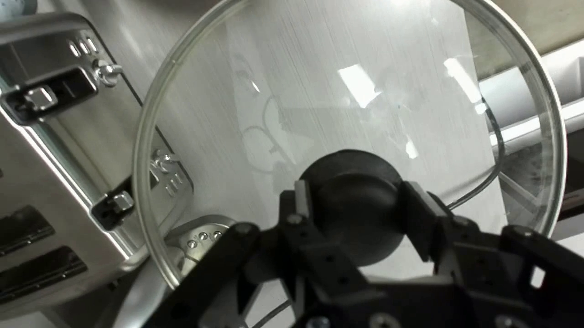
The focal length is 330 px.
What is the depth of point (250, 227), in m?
0.119
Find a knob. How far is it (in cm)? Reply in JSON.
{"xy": [108, 71], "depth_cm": 39.1}
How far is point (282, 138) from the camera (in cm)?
48.1
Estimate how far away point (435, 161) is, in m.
0.494
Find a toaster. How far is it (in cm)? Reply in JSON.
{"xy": [71, 240], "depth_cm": 34.1}
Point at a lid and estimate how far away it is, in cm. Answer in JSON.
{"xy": [297, 80], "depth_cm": 44.7}
